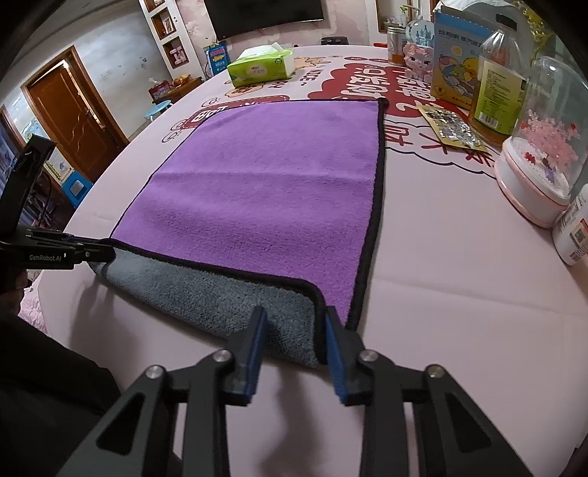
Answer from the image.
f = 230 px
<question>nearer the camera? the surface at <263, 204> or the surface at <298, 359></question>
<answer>the surface at <298, 359></answer>
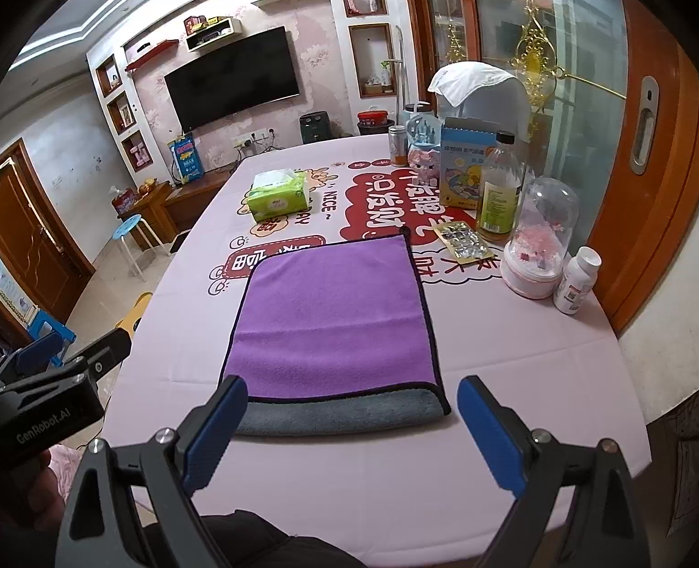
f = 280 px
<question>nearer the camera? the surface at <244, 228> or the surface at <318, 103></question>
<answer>the surface at <244, 228></answer>
